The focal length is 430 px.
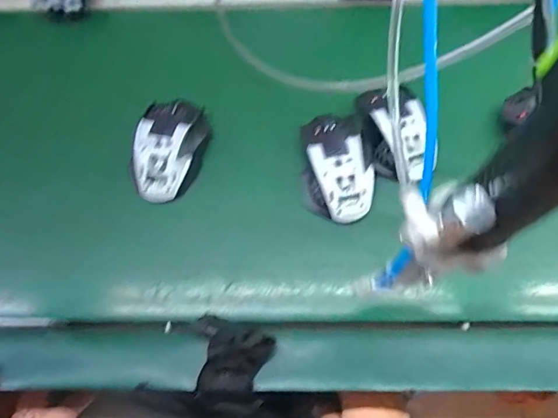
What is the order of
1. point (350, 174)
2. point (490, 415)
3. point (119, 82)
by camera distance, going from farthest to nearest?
point (490, 415)
point (119, 82)
point (350, 174)

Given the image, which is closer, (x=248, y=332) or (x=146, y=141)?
(x=248, y=332)

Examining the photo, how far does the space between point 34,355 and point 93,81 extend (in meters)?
0.348

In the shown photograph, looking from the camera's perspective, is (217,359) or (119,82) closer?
(217,359)

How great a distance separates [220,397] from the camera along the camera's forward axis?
0.393 m

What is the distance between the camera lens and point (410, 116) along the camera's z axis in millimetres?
444

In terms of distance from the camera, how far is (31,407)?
0.459 metres

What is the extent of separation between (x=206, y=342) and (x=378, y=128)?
0.267 metres

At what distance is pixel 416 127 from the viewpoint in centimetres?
44.5

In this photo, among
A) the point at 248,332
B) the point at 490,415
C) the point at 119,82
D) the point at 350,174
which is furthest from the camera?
the point at 490,415

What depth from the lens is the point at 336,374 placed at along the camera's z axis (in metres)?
0.385

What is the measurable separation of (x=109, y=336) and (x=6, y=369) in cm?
9.0

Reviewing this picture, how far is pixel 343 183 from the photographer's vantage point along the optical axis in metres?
0.422

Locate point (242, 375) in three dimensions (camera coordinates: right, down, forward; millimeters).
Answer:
(-32, 147, 378)

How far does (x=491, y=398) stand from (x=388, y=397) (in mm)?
694

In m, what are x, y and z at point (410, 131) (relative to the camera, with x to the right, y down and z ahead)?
(0.137, -0.080, 0.443)

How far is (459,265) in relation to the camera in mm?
212

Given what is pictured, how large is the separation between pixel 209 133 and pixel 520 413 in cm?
100.5

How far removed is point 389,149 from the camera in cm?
44.5

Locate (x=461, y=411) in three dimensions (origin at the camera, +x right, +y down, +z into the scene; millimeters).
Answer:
(430, 479, 1008)

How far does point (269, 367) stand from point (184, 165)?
0.218 metres

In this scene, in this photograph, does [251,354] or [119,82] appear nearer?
[251,354]

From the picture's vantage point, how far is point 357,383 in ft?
1.245
